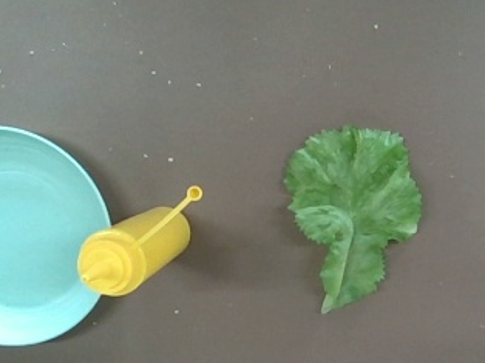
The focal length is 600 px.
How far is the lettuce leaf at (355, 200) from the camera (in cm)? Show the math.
Real span ~ 14.1 cm
Endpoints: (333, 130), (380, 280)
Span in pixels = sqrt((380 - 333)**2 + (280 - 130)**2) = 157 px
Depth = focal length * real span / span in pixels = 600 * 14.1 / 157 = 53.9 cm
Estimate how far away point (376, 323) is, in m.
0.56
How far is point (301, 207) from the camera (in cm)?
53.2
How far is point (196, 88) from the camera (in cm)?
52.8
